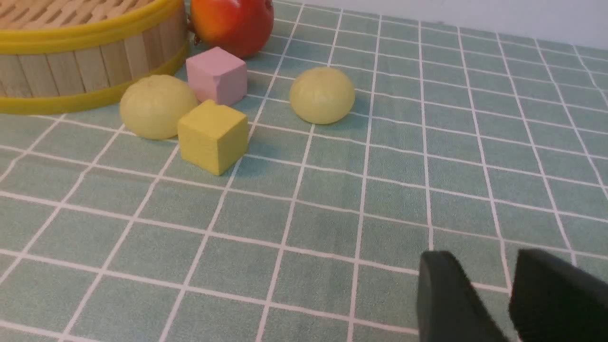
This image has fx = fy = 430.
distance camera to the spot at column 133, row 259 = 0.259 m
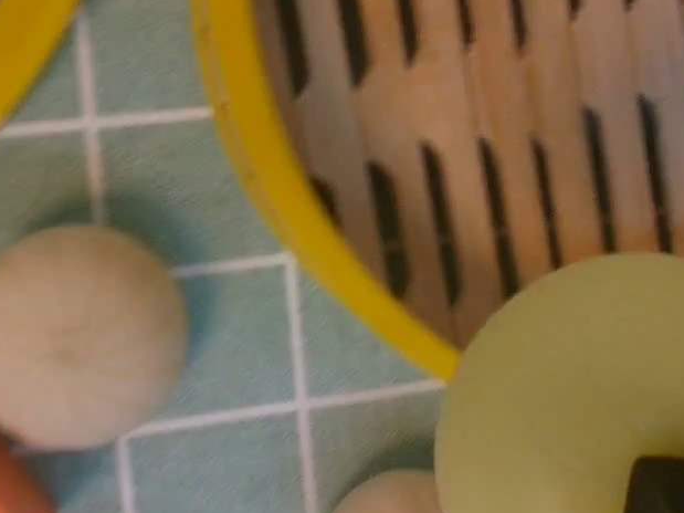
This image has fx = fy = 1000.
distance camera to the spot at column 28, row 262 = 0.222 m
